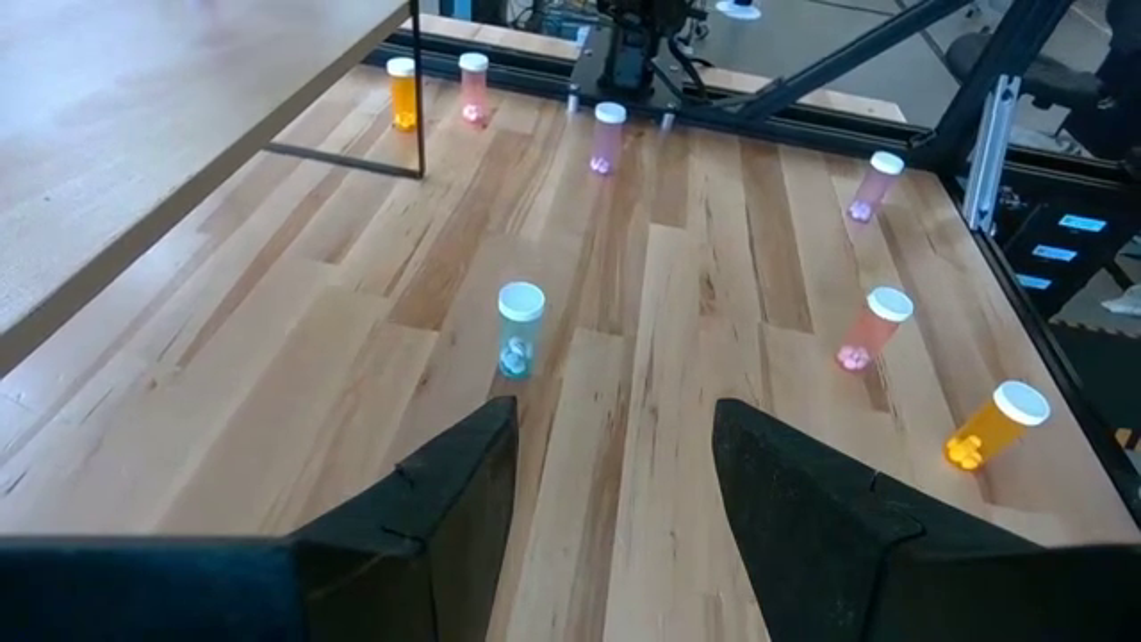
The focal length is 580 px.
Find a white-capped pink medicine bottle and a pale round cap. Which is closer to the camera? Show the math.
White-capped pink medicine bottle: at (608, 109), depth ≈ 52.0 cm
Pale round cap: at (1020, 400), depth ≈ 32.6 cm
Compare the depths: 32.6 < 52.0
Closer: pale round cap
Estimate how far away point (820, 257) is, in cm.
50.4
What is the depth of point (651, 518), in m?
0.315
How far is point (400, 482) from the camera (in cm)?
7.0
